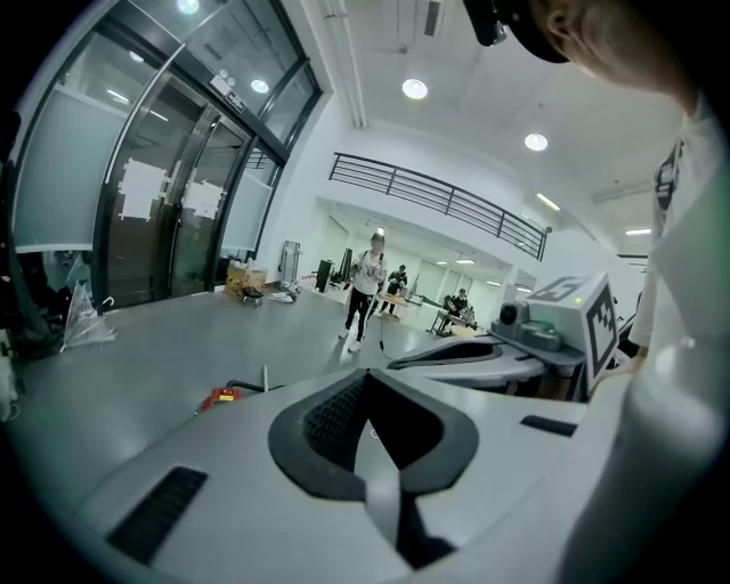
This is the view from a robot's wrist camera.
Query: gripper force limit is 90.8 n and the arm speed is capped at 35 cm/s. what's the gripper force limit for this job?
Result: 90.8 n
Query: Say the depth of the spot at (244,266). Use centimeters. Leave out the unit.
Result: 244
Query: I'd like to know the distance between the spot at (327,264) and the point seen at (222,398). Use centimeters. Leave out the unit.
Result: 537
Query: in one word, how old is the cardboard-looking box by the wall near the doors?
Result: unknown
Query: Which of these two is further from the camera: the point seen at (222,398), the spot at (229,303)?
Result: spot at (229,303)
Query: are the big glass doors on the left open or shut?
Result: shut
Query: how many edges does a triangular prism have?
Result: a triangular prism has nine edges.
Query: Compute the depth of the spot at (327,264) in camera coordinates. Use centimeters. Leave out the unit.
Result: 572
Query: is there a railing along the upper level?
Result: yes, there is
